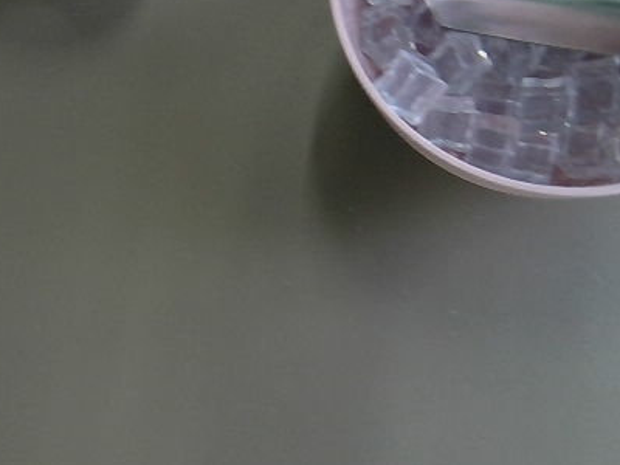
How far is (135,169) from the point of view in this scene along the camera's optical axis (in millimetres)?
406

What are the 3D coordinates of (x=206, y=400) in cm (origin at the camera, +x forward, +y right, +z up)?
(38.1, -5.6, -9.1)

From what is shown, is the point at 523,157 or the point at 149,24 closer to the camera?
the point at 523,157

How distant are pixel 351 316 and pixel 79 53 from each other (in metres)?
0.221

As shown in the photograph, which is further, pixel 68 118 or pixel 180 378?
pixel 68 118

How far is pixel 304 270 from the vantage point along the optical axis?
389 millimetres

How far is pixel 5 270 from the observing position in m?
0.401

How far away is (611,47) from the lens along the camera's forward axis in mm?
316

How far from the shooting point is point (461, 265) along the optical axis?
1.260ft

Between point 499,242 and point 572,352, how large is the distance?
0.067m

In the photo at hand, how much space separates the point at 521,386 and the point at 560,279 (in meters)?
0.059

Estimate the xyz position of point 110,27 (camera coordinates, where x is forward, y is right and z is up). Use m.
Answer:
(0.421, -0.117, 0.121)

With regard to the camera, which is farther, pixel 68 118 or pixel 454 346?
pixel 68 118

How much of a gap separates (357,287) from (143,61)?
0.592ft

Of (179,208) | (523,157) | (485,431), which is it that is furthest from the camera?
(179,208)

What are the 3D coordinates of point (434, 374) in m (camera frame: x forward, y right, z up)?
(0.376, 0.065, -0.074)

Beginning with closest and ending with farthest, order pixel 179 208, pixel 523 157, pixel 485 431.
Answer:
pixel 523 157, pixel 485 431, pixel 179 208

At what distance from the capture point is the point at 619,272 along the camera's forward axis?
0.378 m

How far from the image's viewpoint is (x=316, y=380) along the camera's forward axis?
0.379 metres

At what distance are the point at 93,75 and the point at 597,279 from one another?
30.1 centimetres

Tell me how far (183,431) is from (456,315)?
15.8 cm

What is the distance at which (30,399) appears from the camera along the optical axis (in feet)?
1.271

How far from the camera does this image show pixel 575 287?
378mm
